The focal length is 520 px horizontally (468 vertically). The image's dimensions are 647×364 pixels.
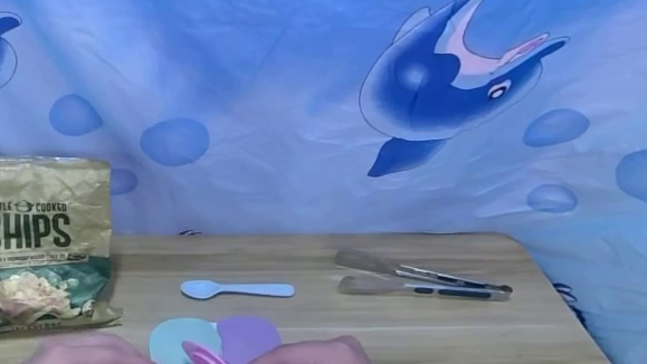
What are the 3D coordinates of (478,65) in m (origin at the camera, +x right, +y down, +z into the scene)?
(0.165, -0.144, 0.625)

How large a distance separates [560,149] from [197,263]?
1.692 feet

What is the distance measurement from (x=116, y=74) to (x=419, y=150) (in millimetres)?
398

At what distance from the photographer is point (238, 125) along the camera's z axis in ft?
2.079

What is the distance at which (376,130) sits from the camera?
0.670m

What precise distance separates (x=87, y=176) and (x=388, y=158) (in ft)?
1.271

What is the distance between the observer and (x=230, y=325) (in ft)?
1.749

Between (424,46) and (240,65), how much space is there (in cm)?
19.3

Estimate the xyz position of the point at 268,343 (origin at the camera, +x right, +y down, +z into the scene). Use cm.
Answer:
(-5.4, 17.3, 51.9)

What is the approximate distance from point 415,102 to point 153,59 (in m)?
0.309

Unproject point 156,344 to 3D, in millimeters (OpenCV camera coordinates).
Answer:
(-160, 176, 494)

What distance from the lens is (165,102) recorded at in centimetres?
59.0

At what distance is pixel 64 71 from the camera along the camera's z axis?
54.2 centimetres

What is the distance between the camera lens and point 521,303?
80.8 centimetres

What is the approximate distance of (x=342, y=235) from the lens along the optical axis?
84.9 centimetres

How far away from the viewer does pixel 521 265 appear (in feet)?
2.861

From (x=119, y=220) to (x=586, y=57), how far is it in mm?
649

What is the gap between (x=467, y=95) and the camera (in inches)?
25.88
